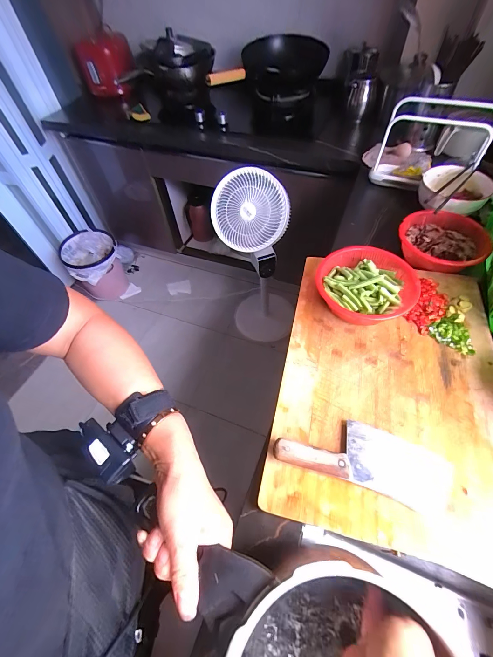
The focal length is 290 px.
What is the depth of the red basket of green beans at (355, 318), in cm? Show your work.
Edge pixels: (315, 283), (420, 283)
Actual span ≈ 19.8 cm
Span in the image = 420 - 315 = 105 px
Depth = focal length × actual span / span in the image = 290 × 19.8 / 105 = 54.7 cm
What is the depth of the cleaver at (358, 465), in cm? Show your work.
Edge pixels: (277, 440), (448, 503)
Actual span ≈ 25.1 cm
Span in the image = √((448 - 277)² + (503 - 440)²) = 182 px
Depth = focal length × actual span / span in the image = 290 × 25.1 / 182 = 40.0 cm
